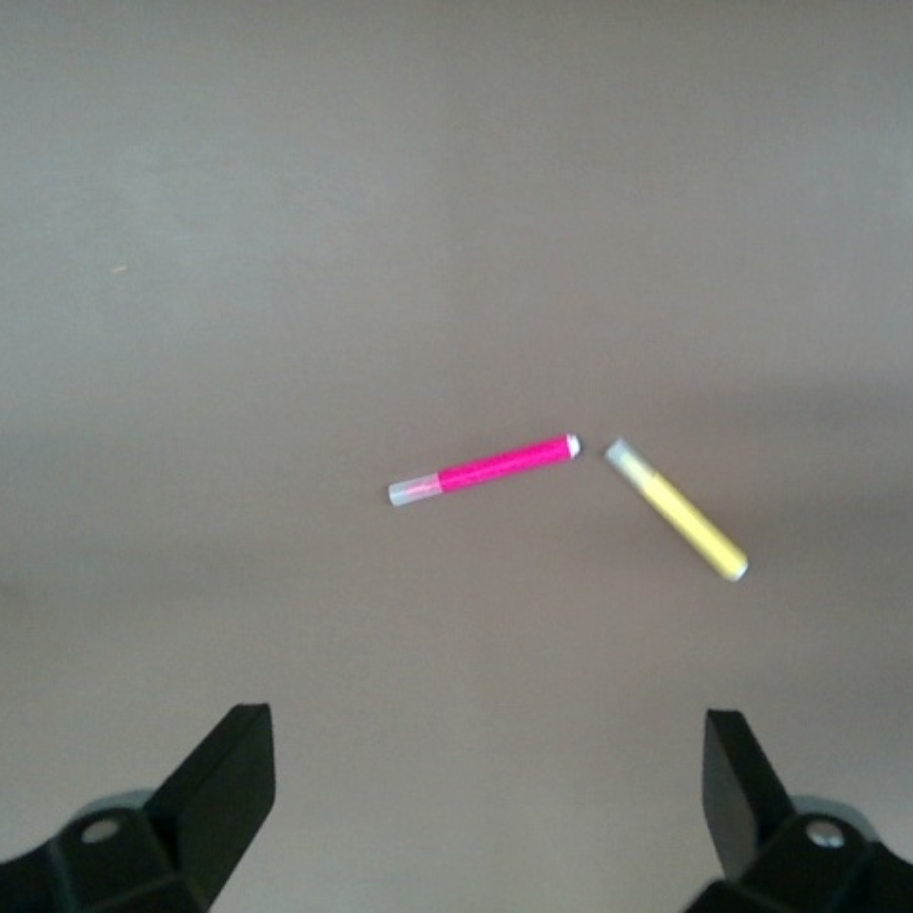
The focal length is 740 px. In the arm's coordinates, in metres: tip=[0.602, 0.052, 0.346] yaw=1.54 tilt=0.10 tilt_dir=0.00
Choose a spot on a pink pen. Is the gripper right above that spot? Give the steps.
Pink pen: at (484, 466)
Going straight down, the gripper lands at: (521, 439)
Gap right in the image ~ -0.025 m
Gap up in the image ~ -0.018 m
Image right, in the arm's axes = (cos(yaw), sin(yaw)) = (cos(1.54), sin(1.54)) = (0.031, 1.000)
Image up, in the arm's axes = (-sin(yaw), cos(yaw)) = (-1.000, 0.031)
Move = gap right * image right + gap up * image up = -0.025 * (0.031, 1.000) + (-0.018) * (-1.000, 0.031) = (0.017, -0.026) m
Target = tip + move = (0.602, 0.052) + (0.017, -0.026) = (0.619, 0.026) m
Distance to move = sqrt(0.017**2 + (-0.026)**2) = 0.031 m
Lined up (within 0.02 m)? 0.031 >= 0.02, so no
